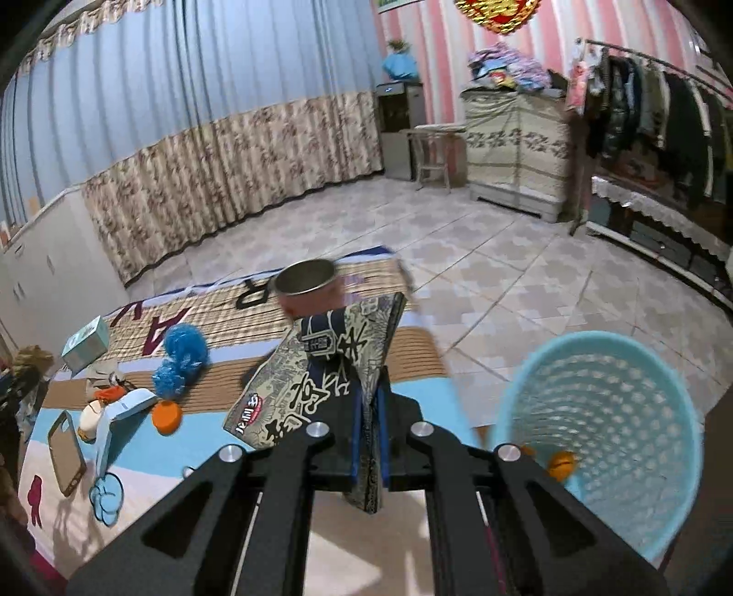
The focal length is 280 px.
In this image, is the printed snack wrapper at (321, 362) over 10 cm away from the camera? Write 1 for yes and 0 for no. 1
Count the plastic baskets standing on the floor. One
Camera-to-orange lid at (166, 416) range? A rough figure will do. 23 cm
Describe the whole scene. A black gripper holds a crumpled printed wrapper above a colourful mat scattered with small items, with a light blue basket to the right. Behind it is a tiled room with long blue and floral curtains, a pink striped wall and a rack of hanging clothes.
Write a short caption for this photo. Gripper holding a printed wrapper indoors
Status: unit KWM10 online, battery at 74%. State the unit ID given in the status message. KWM10
